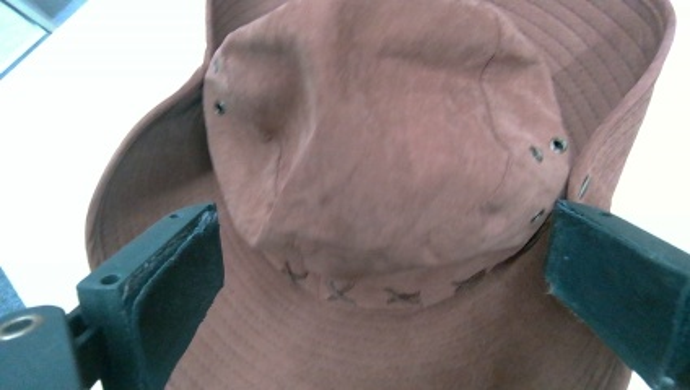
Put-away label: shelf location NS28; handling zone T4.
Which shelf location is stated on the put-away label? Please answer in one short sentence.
The stated shelf location is NS28.
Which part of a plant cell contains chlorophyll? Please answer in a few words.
The chloroplasts.
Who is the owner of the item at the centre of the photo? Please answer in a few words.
Cannot be determined from the photo.
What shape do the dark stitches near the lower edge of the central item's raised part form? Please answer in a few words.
Cross or X shapes.
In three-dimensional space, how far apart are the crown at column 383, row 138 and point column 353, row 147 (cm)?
~1.3 cm
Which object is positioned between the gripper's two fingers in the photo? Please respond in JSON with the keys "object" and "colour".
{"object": "hat", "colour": "brown"}
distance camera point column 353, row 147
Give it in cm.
~14.3 cm
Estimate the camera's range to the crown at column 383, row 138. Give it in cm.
~14.5 cm
